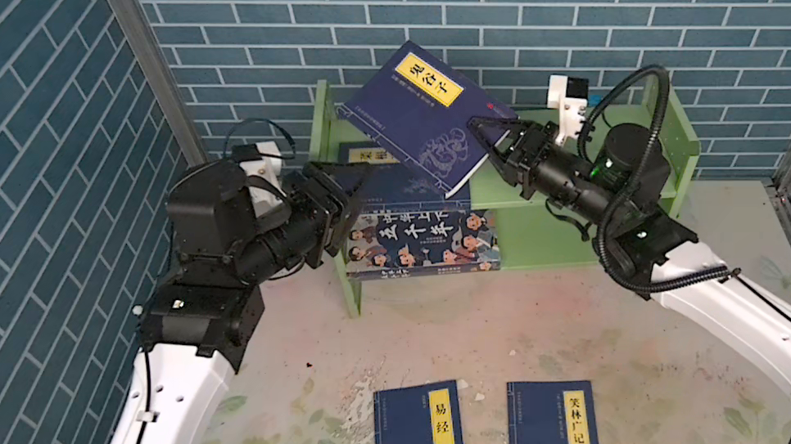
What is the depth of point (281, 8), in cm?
99.2
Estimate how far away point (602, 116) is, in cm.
71.5
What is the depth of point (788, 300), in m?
1.073
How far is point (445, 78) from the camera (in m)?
0.741
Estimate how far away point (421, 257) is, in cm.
92.8
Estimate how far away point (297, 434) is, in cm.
90.6
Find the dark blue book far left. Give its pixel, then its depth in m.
(390, 405), 0.928 m
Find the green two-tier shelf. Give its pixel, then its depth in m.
(353, 295), 0.979 m
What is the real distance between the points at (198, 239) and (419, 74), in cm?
35.6
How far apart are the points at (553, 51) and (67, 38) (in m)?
0.742
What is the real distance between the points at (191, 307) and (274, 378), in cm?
50.1
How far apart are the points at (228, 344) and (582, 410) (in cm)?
57.9
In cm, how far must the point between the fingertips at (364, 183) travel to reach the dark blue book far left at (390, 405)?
39.5
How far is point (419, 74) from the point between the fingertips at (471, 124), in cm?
10.1
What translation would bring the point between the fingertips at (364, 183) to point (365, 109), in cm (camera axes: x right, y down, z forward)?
-0.7, -9.4, 4.3
